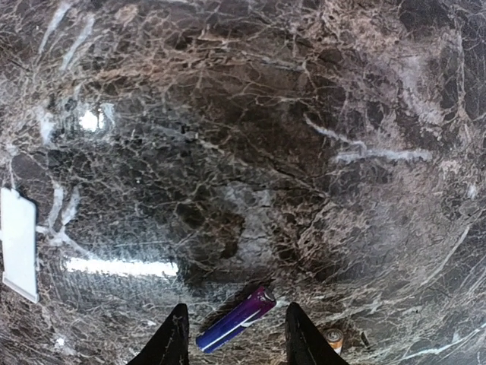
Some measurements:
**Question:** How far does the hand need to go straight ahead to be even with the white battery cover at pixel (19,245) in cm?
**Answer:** 1.2

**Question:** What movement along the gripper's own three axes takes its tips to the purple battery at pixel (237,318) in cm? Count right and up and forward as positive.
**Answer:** 0.0, -0.5, 0.2

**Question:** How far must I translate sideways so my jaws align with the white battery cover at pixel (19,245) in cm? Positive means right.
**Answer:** -11.0

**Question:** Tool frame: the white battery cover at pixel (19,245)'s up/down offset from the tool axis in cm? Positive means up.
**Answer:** 1.7

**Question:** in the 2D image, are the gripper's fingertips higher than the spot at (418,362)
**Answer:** yes

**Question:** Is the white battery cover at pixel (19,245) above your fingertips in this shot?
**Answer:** yes

